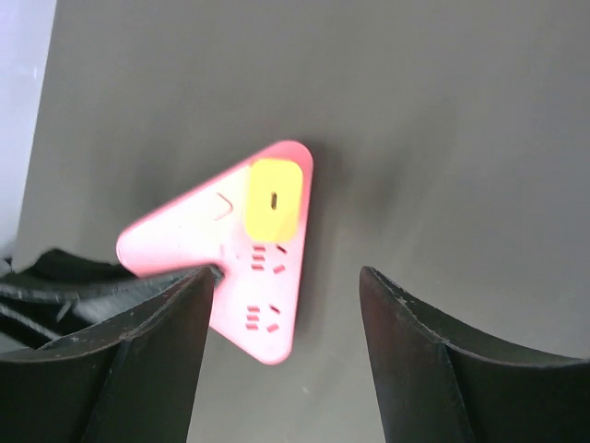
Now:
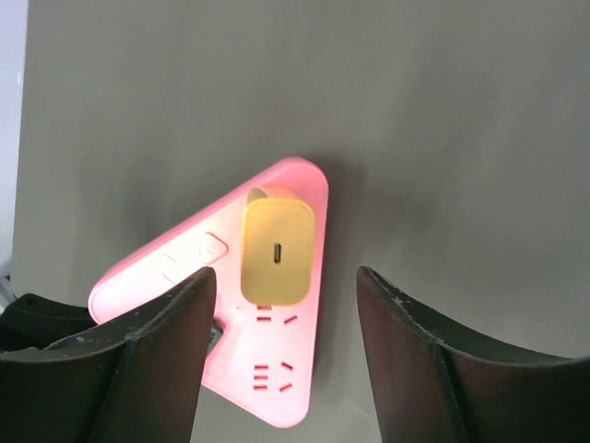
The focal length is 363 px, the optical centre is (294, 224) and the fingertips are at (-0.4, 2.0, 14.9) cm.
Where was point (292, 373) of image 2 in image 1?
[279, 316]
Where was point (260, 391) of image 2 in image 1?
[252, 331]
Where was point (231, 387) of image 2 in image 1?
[228, 325]
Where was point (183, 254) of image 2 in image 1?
[197, 210]
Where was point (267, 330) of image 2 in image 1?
[260, 278]
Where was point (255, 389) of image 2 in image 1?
[248, 329]
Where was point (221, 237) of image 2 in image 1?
[227, 198]
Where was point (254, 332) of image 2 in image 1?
[249, 279]
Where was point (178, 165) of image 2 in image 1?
[186, 147]
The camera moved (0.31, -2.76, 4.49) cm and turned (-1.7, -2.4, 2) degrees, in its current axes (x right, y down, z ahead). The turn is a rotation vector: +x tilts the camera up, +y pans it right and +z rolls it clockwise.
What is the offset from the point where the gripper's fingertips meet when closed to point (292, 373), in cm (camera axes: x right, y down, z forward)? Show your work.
In image 1: (279, 316)
Lens distortion: small
With the camera's turn undone = (279, 316) rotated by (1.7, 2.4, -2) degrees = (297, 305)
Parallax in y = 305 - 373 = -68 px
Pixels from centre = 305 - 224 = 81 px
Depth = (focal length * move down - pixels from centre * move ahead) / parallax = (363 * (-2.76) - 81 * 4.49) / (-68) = (-1001.88 - 363.69) / (-68) = -1365.57 / (-68) = 20.1 cm
Right of the camera = (x - centre x) * depth / focal length = (292 - 294) * 20.1 / 363 = -0.1 cm
Down from the camera = (y - centre y) * depth / focal length = (373 - 224) * 20.1 / 363 = 8.3 cm
Offset = (right, down, depth) - fingertips = (-0.1, 8.3, 20.1) - (-0.4, 2.0, 14.9) = (0.3, 6.3, 5.2) cm
Between the fingers? no
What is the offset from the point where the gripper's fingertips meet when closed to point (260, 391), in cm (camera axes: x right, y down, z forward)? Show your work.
In image 1: (252, 331)
Lens distortion: small
With the camera's turn undone = (252, 331) rotated by (1.7, 2.4, -2) degrees = (271, 320)
Parallax in y = 320 - 391 = -71 px
Pixels from centre = 320 - 224 = 96 px
Depth = (focal length * move down - pixels from centre * move ahead) / parallax = (363 * (-2.76) - 96 * 4.49) / (-71) = (-1001.88 - 431.04) / (-71) = -1432.92 / (-71) = 20.2 cm
Right of the camera = (x - centre x) * depth / focal length = (260 - 294) * 20.2 / 363 = -1.9 cm
Down from the camera = (y - centre y) * depth / focal length = (391 - 224) * 20.2 / 363 = 9.3 cm
Offset = (right, down, depth) - fingertips = (-1.9, 9.3, 20.2) - (-0.4, 2.0, 14.9) = (-1.5, 7.3, 5.3) cm
Between the fingers? no
